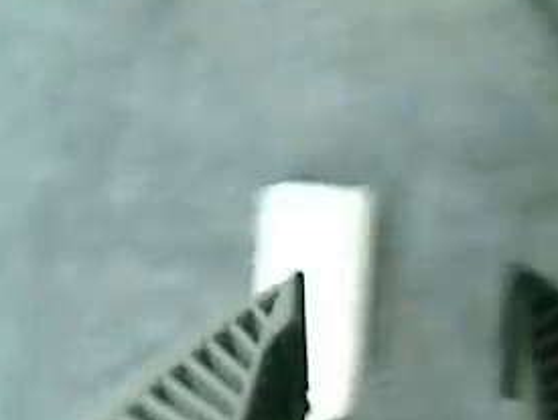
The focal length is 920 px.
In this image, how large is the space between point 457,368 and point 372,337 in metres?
0.021

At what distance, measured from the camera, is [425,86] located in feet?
0.652

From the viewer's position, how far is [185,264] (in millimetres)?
209

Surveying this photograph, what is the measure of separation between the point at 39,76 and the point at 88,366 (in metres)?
0.066

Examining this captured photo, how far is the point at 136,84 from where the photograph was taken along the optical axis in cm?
20.2

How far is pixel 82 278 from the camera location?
21.3 cm

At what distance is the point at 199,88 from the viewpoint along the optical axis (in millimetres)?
201

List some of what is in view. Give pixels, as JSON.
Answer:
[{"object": "small white block", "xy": [317, 287]}]

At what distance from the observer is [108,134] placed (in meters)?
0.205

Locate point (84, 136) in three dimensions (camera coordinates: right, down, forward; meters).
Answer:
(-0.042, -0.016, 0.206)

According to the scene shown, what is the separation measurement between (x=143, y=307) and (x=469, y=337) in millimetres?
74

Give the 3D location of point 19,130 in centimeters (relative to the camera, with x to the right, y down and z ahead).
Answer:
(-5.6, -1.8, 20.8)

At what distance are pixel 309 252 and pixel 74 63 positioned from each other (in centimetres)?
6.5

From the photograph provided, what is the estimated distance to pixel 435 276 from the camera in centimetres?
20.6

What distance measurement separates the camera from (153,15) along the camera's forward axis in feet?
0.656
